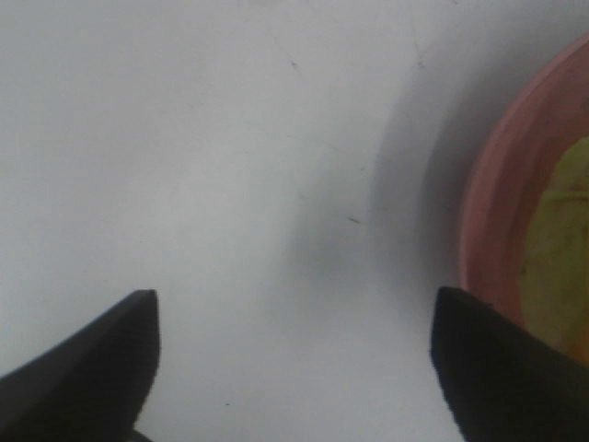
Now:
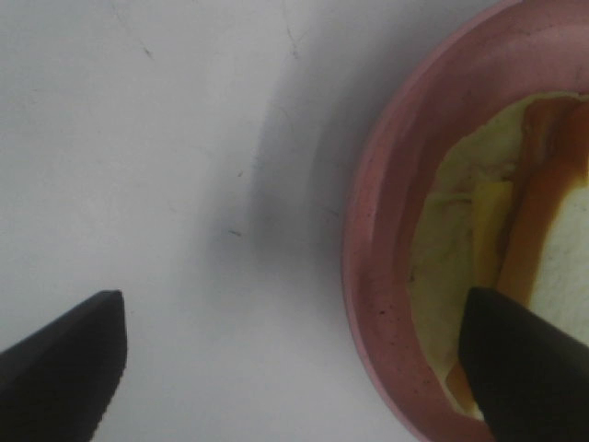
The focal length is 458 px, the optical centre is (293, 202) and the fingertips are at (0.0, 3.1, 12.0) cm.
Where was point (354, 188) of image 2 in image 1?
[469, 184]
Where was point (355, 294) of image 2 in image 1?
[466, 286]
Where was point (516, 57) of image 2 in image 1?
out of view
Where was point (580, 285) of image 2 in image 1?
out of view
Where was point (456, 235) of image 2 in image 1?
[571, 230]
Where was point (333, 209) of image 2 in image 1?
[444, 203]
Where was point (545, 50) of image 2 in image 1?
out of view
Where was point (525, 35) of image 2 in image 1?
out of view
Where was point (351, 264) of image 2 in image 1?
[463, 256]
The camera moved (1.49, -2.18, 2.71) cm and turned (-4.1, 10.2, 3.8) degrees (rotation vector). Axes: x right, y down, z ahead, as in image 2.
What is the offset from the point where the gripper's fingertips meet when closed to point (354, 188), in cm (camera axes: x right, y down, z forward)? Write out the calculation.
In image 1: (469, 184)
Lens distortion: small
Without the rotation = (469, 184) rotated by (4.1, -10.2, -3.8) degrees = (379, 144)
Disparity in y = 144 - 188 = -44 px
Pixels from centre = 144 - 202 = -58 px
Depth = (focal length * move down - pixels from centre * move ahead) / disparity = (458 * (-2.18) - (-58) * 2.71) / (-44) = (-998.44 - (-157.18)) / (-44) = -841.26 / (-44) = 19.1 cm
Right of the camera = (x - centre x) * depth / focal length = (354 - 293) * 19.1 / 458 = 2.5 cm
Down from the camera = (y - centre y) * depth / focal length = (188 - 202) * 19.1 / 458 = -0.6 cm
From the fingertips = (right, down, depth) - fingertips = (2.5, -0.6, 19.1) - (0.0, 3.1, 12.0) = (2.5, -3.7, 7.1) cm
Between the fingers? no
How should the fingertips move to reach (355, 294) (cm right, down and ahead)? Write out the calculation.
In image 1: (466, 286)
Lens distortion: small
Without the rotation = (466, 286) rotated by (4.1, -10.2, -3.8) degrees = (380, 241)
Disparity in y = 241 - 294 = -53 px
Pixels from centre = 241 - 202 = 39 px
Depth = (focal length * move down - pixels from centre * move ahead) / disparity = (458 * (-2.18) - 39 * 2.71) / (-53) = (-998.44 - 105.69) / (-53) = -1104.13 / (-53) = 20.8 cm
Right of the camera = (x - centre x) * depth / focal length = (355 - 293) * 20.8 / 458 = 2.8 cm
Down from the camera = (y - centre y) * depth / focal length = (294 - 202) * 20.8 / 458 = 4.2 cm
From the fingertips = (right, down, depth) - fingertips = (2.8, 4.2, 20.8) - (0.0, 3.1, 12.0) = (2.8, 1.1, 8.8) cm
Between the fingers? no
